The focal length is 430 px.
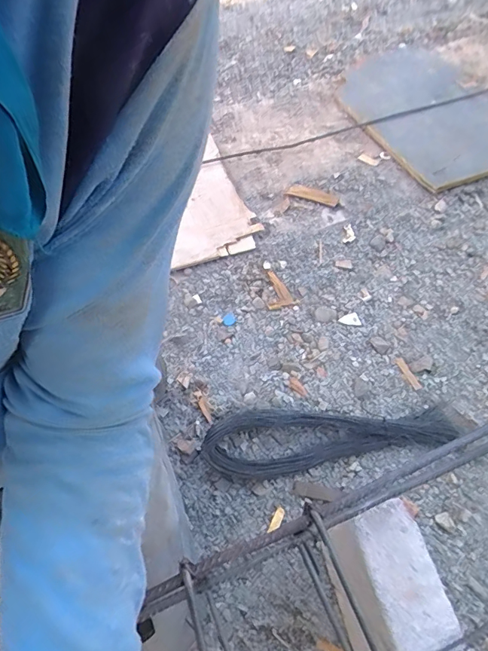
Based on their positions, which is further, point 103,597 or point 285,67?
point 285,67

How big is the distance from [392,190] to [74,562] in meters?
1.077

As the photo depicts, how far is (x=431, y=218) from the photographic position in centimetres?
104.6

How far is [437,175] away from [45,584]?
1.190 metres

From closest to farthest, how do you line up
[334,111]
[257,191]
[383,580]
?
[383,580] → [257,191] → [334,111]

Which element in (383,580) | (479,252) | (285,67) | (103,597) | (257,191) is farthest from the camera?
(285,67)

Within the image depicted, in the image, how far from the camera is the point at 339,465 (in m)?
0.726

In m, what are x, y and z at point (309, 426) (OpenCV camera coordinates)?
(0.115, 0.176, 0.753)

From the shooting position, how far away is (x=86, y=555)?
24.5cm

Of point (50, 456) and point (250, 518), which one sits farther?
point (250, 518)

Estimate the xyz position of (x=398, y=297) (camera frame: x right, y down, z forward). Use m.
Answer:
(0.326, -0.060, 0.917)

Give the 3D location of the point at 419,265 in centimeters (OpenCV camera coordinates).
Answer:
(39.0, -13.3, 96.0)

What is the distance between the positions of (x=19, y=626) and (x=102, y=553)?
0.051m

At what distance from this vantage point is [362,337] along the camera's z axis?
0.860m

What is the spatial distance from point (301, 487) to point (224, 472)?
129 millimetres

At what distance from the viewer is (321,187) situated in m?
1.107

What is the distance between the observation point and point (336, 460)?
0.731 meters

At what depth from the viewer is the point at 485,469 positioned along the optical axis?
717 millimetres

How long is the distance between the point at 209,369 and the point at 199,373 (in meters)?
0.021

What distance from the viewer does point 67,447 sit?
0.855 ft

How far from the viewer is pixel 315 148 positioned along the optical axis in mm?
1184

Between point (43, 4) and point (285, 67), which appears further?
point (285, 67)

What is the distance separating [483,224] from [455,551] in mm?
773
